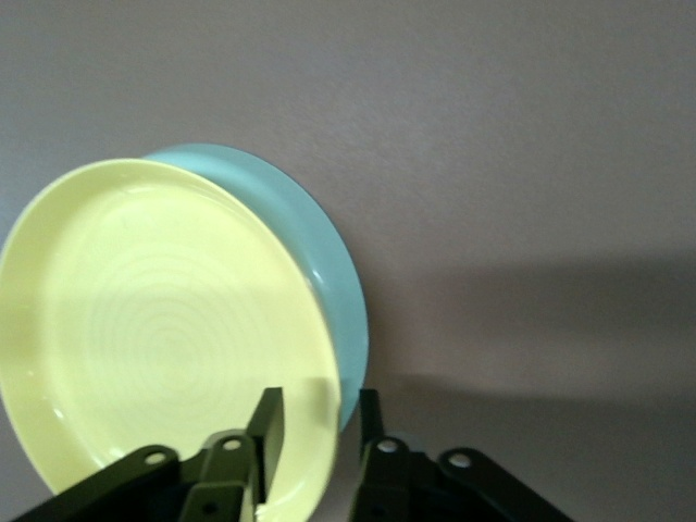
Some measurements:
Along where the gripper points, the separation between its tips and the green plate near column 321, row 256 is 2.7 cm.
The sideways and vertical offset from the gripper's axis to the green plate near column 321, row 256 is 0.2 cm left and 6.0 cm up.
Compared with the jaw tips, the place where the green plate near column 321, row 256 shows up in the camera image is higher.
